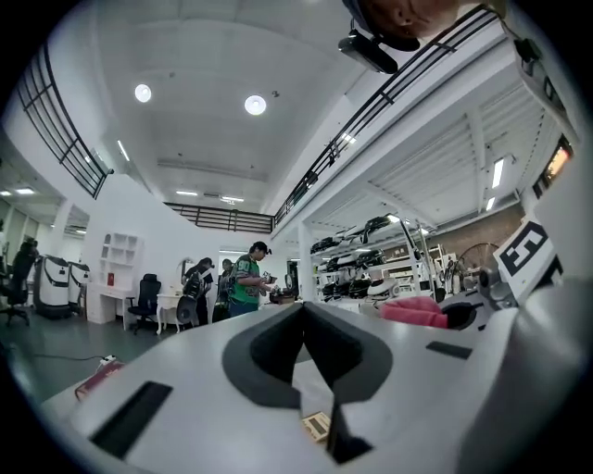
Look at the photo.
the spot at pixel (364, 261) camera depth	1.8 m
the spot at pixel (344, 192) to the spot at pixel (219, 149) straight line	4.5 m
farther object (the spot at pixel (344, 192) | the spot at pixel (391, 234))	The spot at pixel (344, 192)
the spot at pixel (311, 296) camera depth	2.7 m
